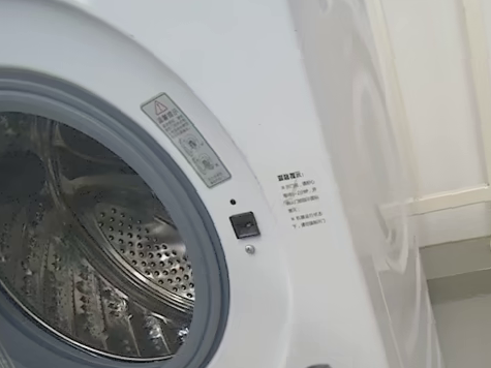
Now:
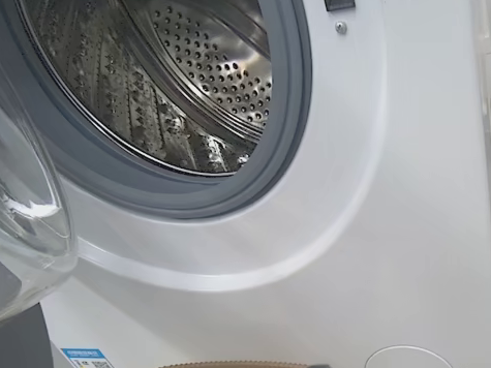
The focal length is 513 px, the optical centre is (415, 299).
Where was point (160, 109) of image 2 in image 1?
[104, 295]
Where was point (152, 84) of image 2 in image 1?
[96, 273]
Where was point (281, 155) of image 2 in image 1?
[206, 346]
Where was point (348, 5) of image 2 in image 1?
[254, 233]
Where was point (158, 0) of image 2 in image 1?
[103, 204]
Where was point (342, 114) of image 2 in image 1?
[258, 310]
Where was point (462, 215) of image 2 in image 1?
out of view
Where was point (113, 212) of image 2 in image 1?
out of view
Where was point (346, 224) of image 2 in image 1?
out of view
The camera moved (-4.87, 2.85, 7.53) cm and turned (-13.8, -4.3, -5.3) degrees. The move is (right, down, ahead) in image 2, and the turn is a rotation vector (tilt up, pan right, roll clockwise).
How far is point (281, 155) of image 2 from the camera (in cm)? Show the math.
Same point in image 1: (206, 346)
Lens distortion: small
With the camera's turn undone = (206, 346) rotated by (13.8, 4.3, 5.3) degrees = (250, 205)
Parallax in y = 205 - 155 = 50 px
Pixels from centre = 205 - 299 = -94 px
Depth = (focal length * move down - pixels from centre * move ahead) / parallax = (513 * 2.85 - (-94) * 7.53) / 50 = (1462.05 - (-707.82)) / 50 = 2169.87 / 50 = 43.4 cm
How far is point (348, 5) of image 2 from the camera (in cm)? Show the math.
Same point in image 1: (254, 233)
Lens distortion: small
With the camera's turn undone = (254, 233) rotated by (13.8, 4.3, 5.3) degrees = (299, 90)
Parallax in y = 90 - 5 = 85 px
Pixels from centre = 90 - 299 = -209 px
Depth = (focal length * move down - pixels from centre * move ahead) / parallax = (513 * 2.85 - (-209) * 7.53) / 85 = (1462.05 - (-1573.77)) / 85 = 3035.82 / 85 = 35.7 cm
